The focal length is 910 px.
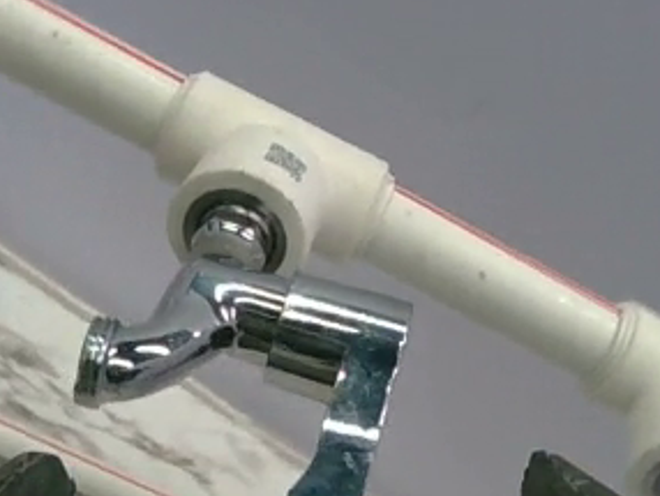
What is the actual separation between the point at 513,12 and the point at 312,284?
40.5 centimetres

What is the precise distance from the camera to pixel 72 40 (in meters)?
0.27

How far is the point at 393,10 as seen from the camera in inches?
23.23

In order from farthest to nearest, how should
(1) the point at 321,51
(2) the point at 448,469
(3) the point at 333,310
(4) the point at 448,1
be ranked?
(2) the point at 448,469 > (1) the point at 321,51 > (4) the point at 448,1 > (3) the point at 333,310

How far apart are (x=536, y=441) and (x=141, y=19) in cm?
41.6

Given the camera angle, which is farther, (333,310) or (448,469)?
(448,469)

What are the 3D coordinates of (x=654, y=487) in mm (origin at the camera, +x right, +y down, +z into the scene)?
(99, 73, 269)

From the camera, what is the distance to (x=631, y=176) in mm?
573

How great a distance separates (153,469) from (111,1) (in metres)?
0.34

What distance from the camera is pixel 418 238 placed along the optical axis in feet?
0.88

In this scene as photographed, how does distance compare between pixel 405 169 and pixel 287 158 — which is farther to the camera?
pixel 405 169

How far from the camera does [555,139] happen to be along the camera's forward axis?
1.909 feet

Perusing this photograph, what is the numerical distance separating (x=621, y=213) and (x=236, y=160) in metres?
0.41

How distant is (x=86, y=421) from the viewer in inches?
26.17

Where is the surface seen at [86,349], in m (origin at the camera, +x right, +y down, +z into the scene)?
(-0.048, 0.020, 0.176)

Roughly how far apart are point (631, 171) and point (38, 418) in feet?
1.45

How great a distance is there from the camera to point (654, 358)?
27.2cm

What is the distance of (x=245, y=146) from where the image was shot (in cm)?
24.2

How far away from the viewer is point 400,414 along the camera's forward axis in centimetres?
69.5

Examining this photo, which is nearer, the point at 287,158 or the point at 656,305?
the point at 287,158

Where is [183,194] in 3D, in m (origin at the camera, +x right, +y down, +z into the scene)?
(-0.037, -0.013, 0.231)

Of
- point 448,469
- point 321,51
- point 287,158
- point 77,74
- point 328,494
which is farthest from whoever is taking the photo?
point 448,469

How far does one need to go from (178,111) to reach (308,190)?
47 mm
